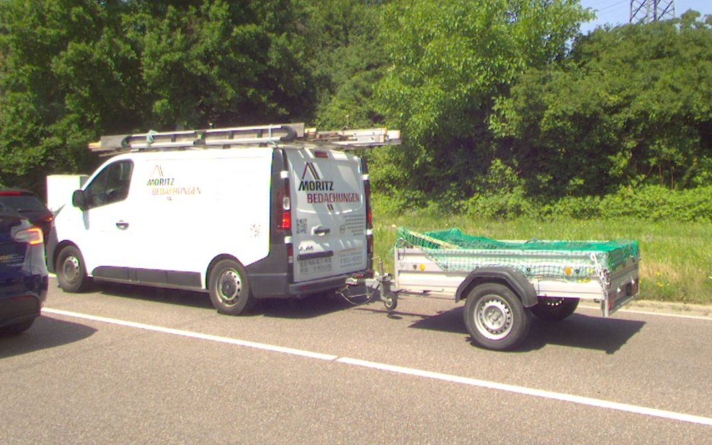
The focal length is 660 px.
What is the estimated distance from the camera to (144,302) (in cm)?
867

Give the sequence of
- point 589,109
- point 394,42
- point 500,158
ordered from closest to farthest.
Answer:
point 589,109 → point 500,158 → point 394,42

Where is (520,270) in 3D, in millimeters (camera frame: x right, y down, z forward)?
(1520, 424, 6032)

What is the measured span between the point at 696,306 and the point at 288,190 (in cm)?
511

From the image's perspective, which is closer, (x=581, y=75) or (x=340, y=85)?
(x=581, y=75)

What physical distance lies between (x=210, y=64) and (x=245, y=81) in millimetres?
2916

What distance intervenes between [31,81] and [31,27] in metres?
2.06

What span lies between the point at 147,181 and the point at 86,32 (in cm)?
1905

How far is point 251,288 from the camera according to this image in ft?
25.1

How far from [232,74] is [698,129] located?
55.2ft

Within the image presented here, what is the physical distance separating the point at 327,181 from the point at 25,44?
74.2ft

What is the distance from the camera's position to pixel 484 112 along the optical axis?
19.9 meters

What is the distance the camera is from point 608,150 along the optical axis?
1776cm

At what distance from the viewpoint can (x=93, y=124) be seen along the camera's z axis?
3066cm

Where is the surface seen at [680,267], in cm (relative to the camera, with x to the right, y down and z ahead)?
(453, 61, 900)

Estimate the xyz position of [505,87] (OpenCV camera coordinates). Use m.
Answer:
(4.74, -4.12, 20.39)

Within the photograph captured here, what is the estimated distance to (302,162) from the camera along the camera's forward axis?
7683 mm

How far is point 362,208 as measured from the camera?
8.62 m

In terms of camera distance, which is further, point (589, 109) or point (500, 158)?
point (500, 158)

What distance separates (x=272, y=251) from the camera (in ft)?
24.3

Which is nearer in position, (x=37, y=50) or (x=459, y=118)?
(x=459, y=118)

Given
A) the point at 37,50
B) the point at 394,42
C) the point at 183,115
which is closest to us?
the point at 394,42

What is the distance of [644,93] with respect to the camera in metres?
17.1
